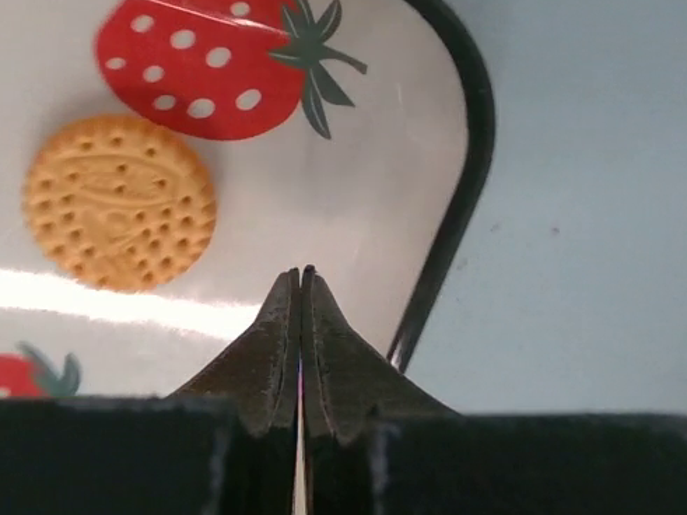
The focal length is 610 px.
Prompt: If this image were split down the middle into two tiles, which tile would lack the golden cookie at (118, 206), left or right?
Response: Right

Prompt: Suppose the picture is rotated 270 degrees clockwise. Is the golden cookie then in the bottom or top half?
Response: Bottom

